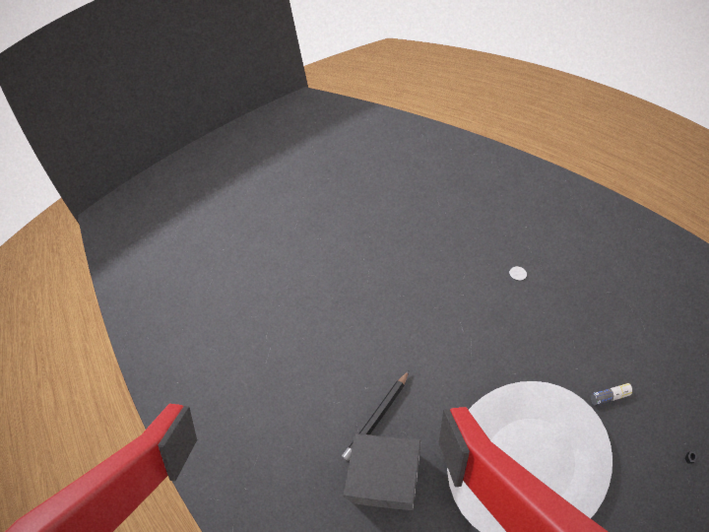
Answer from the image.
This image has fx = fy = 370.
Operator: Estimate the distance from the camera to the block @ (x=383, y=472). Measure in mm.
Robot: 271
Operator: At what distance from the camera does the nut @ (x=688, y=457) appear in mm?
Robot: 242
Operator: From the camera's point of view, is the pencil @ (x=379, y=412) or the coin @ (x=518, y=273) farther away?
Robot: coin
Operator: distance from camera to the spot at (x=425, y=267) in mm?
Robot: 496
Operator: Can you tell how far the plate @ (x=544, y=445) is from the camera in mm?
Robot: 305
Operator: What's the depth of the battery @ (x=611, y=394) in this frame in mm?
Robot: 313
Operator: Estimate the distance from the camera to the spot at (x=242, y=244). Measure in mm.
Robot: 586
